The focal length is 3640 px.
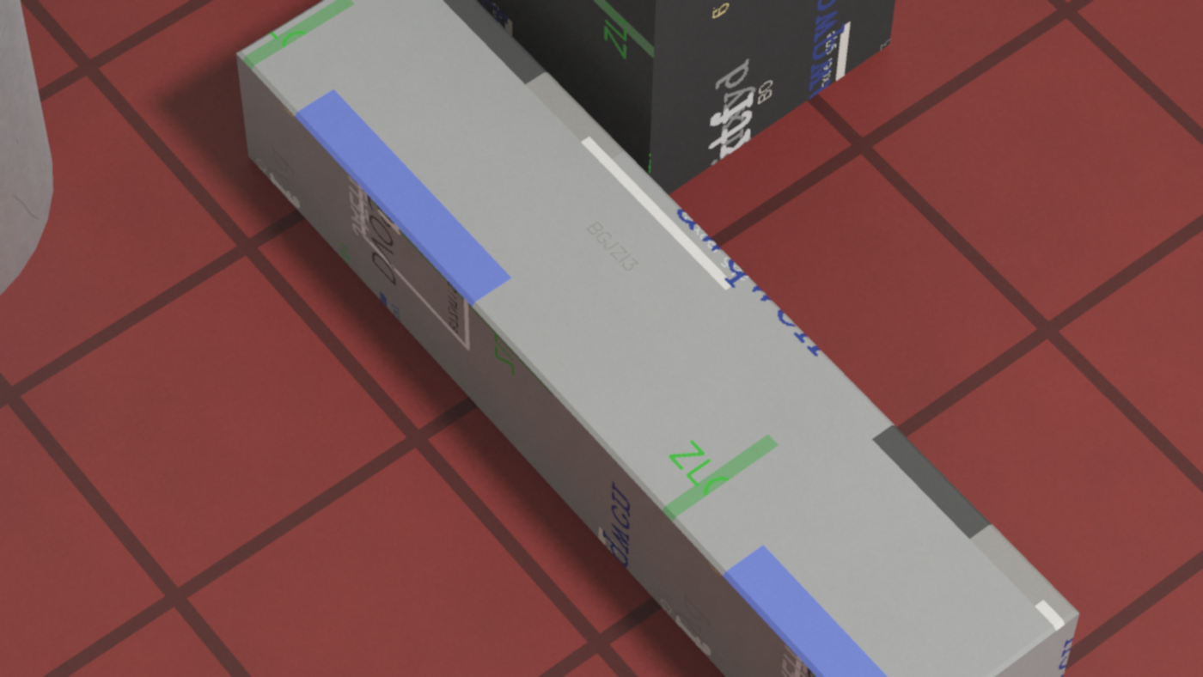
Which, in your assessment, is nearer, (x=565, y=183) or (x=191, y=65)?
(x=565, y=183)

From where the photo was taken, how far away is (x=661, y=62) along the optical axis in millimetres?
686

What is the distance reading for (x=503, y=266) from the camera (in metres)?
0.676

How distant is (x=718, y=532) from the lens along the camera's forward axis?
2.119ft

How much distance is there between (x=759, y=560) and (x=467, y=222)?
8.9cm

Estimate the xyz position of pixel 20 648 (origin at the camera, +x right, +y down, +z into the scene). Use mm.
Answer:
(-107, 57, 672)

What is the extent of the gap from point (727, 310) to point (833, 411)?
0.094 feet

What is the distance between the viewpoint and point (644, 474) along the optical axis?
25.67 inches

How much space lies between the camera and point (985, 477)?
0.694 m

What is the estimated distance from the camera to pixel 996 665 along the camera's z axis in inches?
24.89

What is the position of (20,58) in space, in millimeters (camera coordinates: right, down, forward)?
(-109, -53, 684)

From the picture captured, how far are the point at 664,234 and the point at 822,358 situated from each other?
0.130 feet

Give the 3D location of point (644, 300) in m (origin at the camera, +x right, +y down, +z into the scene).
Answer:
(0.008, -0.007, 0.672)

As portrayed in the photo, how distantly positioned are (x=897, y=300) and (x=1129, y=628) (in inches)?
3.26

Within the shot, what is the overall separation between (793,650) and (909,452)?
4.6 cm

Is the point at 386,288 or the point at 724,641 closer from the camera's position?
the point at 724,641

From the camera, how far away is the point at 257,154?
2.382ft

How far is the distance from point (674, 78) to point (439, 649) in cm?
11.8

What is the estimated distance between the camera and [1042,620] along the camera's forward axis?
2.090 feet

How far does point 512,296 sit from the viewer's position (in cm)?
67.2
